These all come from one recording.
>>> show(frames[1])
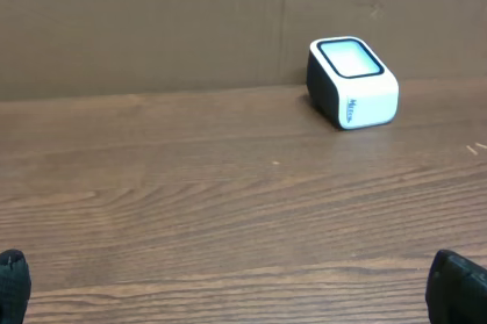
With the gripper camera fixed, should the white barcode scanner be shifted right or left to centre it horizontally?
Left
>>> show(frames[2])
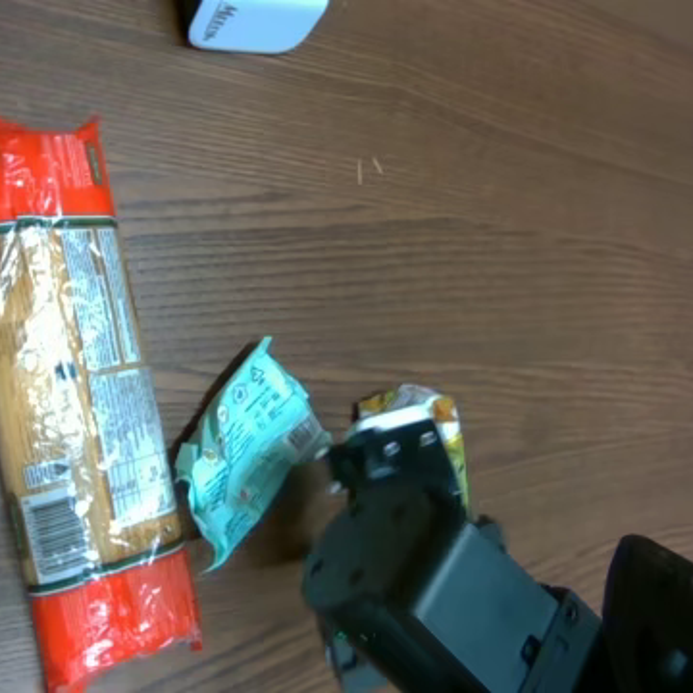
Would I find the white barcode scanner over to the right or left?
Left
